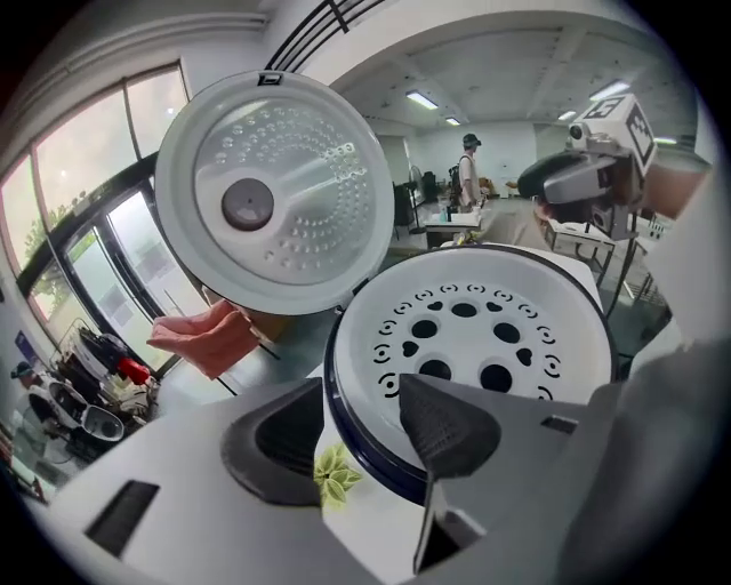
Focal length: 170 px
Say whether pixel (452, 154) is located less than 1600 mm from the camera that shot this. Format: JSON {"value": false}
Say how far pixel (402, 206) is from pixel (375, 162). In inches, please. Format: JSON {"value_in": 167}
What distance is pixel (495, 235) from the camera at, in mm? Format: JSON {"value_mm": 861}
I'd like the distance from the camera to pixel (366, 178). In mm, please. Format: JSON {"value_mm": 207}
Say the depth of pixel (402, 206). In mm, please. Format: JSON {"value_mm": 3856}
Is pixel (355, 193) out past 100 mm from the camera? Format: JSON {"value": true}
